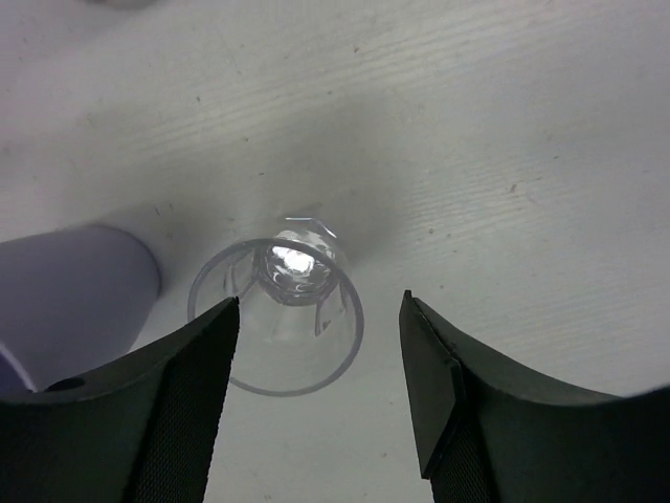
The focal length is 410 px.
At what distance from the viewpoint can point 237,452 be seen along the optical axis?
26.1 centimetres

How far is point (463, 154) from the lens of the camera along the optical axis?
0.618ft

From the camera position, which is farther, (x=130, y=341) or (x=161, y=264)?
(x=161, y=264)

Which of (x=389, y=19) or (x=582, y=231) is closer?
(x=389, y=19)

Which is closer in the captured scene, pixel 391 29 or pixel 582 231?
pixel 391 29

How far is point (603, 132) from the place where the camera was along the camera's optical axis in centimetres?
18.1

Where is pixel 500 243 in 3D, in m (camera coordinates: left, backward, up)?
(-0.079, -0.202, 0.006)

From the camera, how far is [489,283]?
0.210 m

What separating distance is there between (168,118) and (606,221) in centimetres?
21.5

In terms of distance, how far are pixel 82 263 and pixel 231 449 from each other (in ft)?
0.527

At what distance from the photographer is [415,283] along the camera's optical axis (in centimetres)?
21.2

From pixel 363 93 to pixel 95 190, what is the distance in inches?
5.57

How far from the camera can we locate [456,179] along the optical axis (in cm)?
19.3

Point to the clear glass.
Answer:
(277, 315)

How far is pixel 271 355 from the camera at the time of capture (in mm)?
233

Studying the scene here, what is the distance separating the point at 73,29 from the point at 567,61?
216mm

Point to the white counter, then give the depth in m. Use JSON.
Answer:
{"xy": [503, 126], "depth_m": 0.183}

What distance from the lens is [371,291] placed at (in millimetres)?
215

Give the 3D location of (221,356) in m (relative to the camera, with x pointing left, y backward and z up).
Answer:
(0.037, -0.127, -0.032)
